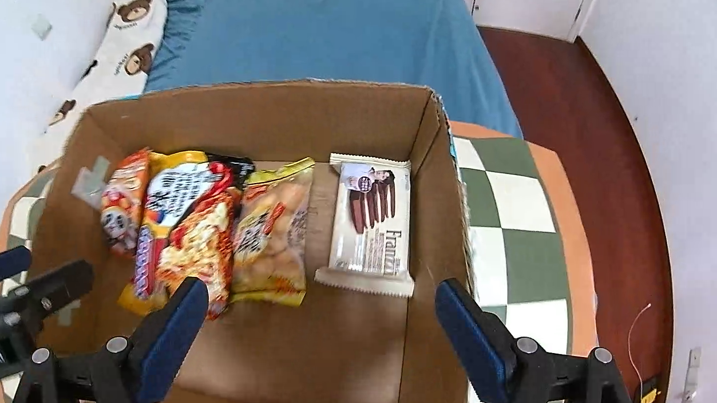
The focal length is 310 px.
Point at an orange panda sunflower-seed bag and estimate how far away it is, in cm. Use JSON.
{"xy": [122, 202], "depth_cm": 25.2}
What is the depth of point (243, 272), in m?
0.242
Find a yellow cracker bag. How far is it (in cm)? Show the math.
Location: (273, 232)
Edges: (267, 301), (275, 169)
Apparent span = √((275 - 267)² + (301 - 169)²) = 132 px
Real span ≈ 11.4 cm
Distance = focal length × real span / apparent span = 310 × 11.4 / 132 = 26.8 cm
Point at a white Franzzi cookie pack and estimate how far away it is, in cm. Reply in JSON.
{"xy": [372, 222], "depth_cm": 24.6}
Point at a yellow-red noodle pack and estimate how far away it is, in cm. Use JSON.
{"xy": [184, 227], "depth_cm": 24.3}
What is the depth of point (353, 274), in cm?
23.4
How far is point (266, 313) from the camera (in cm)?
24.2
